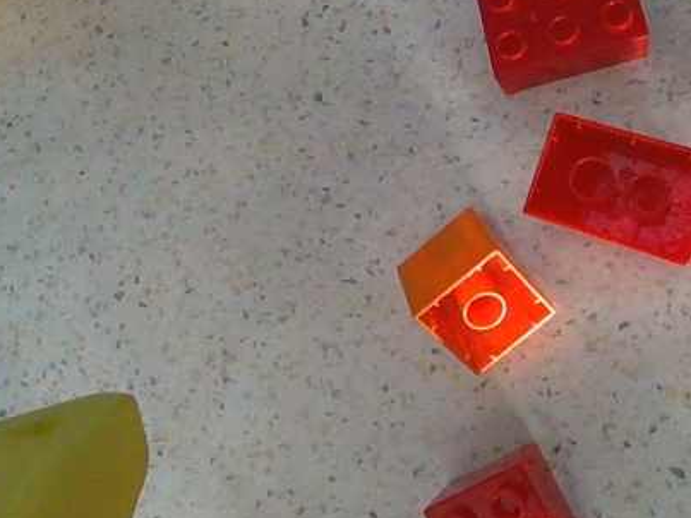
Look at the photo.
Question: Drag the orange brick near (x=465, y=290) horizontally toward the nearest side edge of the frame. Which of its sides is at the back, left or right?
Answer: left

Question: If the picture were mirrored horizontally, on which side of the orange brick near (x=465, y=290) would the chunky red plastic lego brick near (x=626, y=187) show up, right or left?
Answer: left

